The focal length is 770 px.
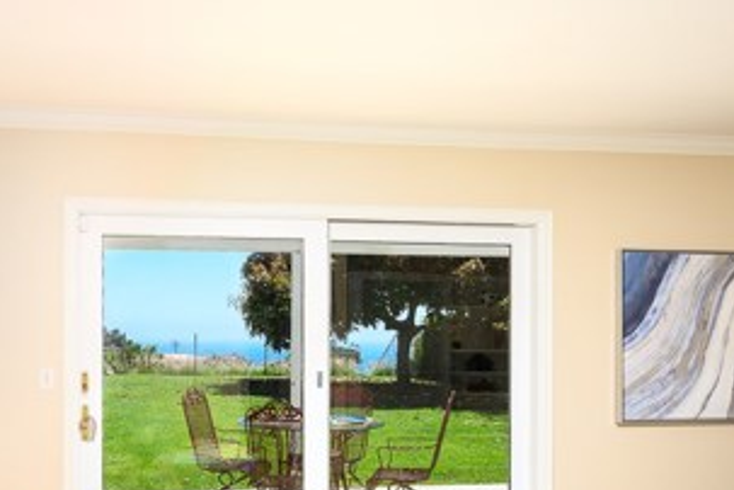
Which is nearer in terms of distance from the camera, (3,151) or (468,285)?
(3,151)

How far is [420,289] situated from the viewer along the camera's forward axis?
436cm

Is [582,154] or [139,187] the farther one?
[582,154]

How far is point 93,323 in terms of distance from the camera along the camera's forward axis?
148 inches

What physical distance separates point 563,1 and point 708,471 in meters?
3.03

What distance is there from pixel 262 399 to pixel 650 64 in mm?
2370

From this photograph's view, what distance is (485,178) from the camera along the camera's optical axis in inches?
173

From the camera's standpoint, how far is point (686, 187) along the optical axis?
15.5 ft

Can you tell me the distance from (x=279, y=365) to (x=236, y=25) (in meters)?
1.88

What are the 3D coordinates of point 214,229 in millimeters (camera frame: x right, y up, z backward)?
(-807, 75, -3969)

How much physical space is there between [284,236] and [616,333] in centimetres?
194

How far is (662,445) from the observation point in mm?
4488

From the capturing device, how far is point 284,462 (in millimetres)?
4034

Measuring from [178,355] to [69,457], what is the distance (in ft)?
2.49

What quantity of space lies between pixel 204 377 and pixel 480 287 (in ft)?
5.40

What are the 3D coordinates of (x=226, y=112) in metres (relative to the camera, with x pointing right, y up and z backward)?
(-0.71, 0.64, -3.84)

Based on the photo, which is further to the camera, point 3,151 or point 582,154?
point 582,154

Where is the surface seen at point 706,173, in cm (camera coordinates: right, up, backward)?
(189, 37, -475)

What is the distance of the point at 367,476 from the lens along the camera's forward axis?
4.21 metres

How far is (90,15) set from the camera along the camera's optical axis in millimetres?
2694

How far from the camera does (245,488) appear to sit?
3990 mm
